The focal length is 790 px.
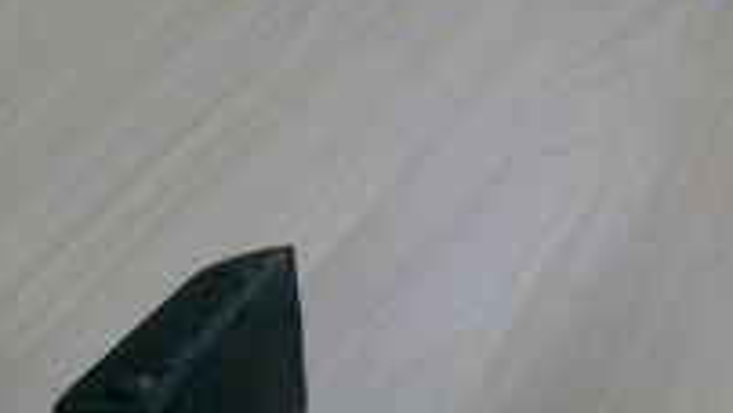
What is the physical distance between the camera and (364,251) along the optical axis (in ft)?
0.89

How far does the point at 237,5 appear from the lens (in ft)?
1.15

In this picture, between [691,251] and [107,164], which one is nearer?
[691,251]

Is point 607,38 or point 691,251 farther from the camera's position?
point 607,38

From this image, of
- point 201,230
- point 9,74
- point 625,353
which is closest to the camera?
point 625,353

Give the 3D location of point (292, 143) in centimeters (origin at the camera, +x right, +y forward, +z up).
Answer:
(-2.6, 30.4, 2.3)

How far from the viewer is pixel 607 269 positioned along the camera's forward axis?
253 millimetres

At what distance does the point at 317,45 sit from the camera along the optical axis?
33.1 cm

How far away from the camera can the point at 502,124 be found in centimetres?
29.3

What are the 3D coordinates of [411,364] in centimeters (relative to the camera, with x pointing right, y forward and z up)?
(1.5, 24.7, -4.9)

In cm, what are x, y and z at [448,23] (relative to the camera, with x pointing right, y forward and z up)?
(3.4, 32.7, 7.5)

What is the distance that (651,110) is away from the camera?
287mm

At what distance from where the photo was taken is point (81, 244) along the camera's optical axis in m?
0.29

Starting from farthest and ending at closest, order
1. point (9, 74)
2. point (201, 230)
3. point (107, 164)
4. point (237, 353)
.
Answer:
point (9, 74) > point (107, 164) > point (201, 230) > point (237, 353)

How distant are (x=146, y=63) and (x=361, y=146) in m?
0.10

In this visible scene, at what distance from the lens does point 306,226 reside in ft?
0.93

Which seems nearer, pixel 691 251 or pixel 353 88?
pixel 691 251

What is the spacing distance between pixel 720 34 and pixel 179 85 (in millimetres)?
216

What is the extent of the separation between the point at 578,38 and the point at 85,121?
193mm

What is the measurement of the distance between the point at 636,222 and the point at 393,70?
0.12 metres

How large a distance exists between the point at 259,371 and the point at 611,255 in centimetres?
19.3

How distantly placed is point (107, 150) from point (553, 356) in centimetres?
18.2

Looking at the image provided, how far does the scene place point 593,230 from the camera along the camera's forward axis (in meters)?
0.26
